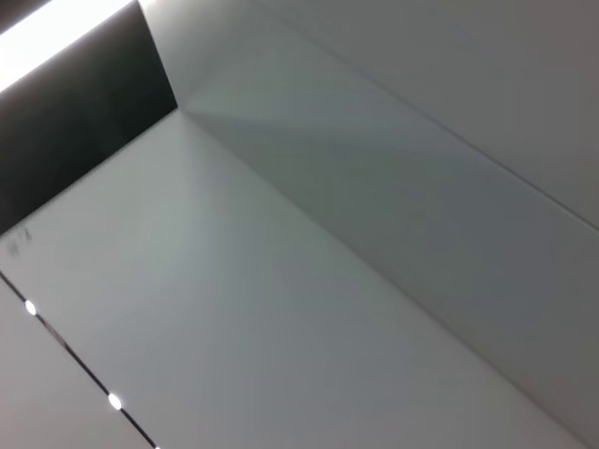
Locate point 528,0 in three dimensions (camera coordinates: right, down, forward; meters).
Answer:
(0.145, -0.142, 0.465)

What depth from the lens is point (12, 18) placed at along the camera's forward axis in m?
2.71

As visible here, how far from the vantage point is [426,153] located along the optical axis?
0.68 meters

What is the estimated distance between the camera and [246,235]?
39.98 inches

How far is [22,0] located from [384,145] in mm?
2410

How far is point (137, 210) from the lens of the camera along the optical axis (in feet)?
3.40

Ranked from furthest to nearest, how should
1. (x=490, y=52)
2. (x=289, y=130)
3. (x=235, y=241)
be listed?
(x=235, y=241) → (x=289, y=130) → (x=490, y=52)

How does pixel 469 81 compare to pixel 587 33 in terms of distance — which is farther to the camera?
pixel 469 81

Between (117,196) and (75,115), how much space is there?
2209mm

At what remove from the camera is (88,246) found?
3.302ft

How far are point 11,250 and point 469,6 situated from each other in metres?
0.74

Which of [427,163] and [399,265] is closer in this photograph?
[427,163]

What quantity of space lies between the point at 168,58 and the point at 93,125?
89.35 inches

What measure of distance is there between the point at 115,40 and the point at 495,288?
264.7 centimetres

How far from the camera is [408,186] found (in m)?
0.75

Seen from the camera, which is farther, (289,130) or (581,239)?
(289,130)

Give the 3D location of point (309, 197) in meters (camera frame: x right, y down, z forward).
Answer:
(0.013, -0.036, 0.970)

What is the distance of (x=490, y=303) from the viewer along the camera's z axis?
0.80m

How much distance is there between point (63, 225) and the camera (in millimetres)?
1026

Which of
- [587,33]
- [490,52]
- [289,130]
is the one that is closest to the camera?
[587,33]

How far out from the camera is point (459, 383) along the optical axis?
2.970ft

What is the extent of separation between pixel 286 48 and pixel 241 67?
124mm

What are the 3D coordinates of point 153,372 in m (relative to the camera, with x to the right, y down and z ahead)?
(-0.184, 0.186, 0.915)
